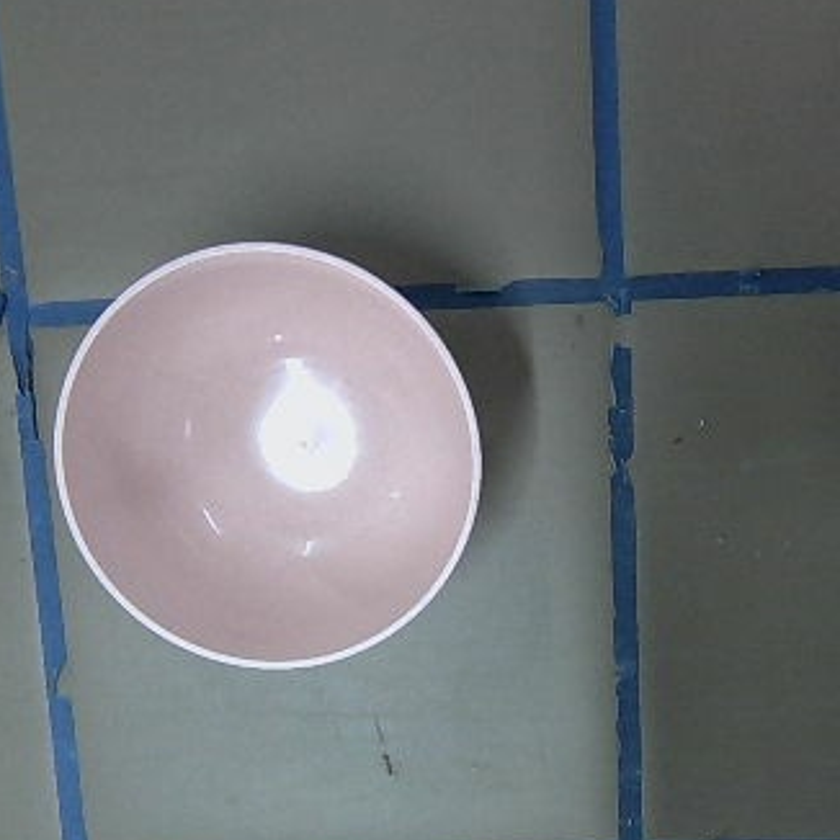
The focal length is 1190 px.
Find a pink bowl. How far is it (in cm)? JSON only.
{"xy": [269, 431], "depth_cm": 47.7}
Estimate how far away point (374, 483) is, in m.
0.479
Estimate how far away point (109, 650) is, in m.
0.502
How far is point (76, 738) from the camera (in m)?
0.509
